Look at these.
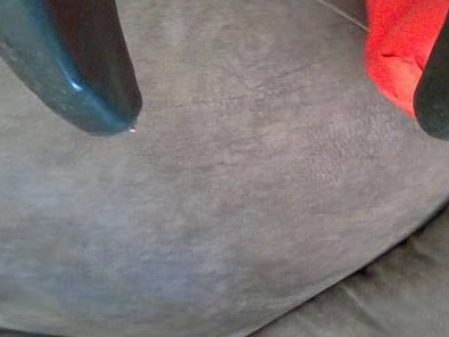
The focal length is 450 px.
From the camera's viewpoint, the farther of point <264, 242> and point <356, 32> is point <264, 242>.
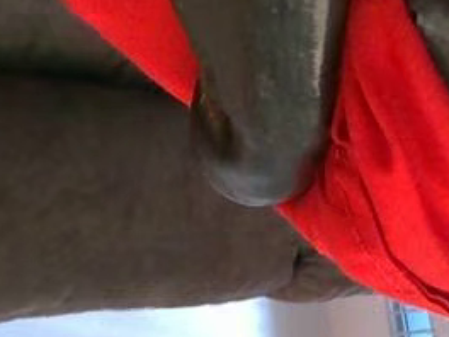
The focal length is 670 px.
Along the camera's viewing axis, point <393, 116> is fifty-nine millimetres out.
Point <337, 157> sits sixty-nine millimetres from the camera.
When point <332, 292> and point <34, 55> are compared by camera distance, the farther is point <332, 292>.
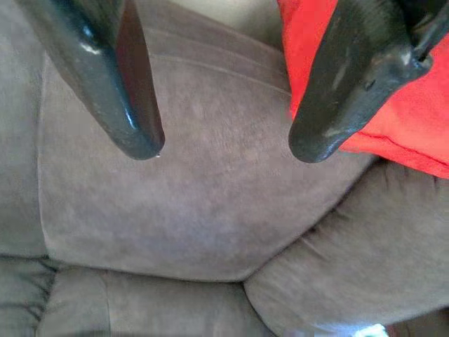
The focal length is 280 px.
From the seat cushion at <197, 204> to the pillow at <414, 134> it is three hundred millimetres.
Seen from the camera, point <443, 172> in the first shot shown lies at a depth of three hundred sixty-eight millimetres.
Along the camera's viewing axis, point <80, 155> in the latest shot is three hundred seventy-five millimetres out.
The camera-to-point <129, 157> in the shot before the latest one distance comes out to six hundred nineteen millimetres.
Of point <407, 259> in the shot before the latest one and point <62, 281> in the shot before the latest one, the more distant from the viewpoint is point <62, 281> in the shot before the latest one.
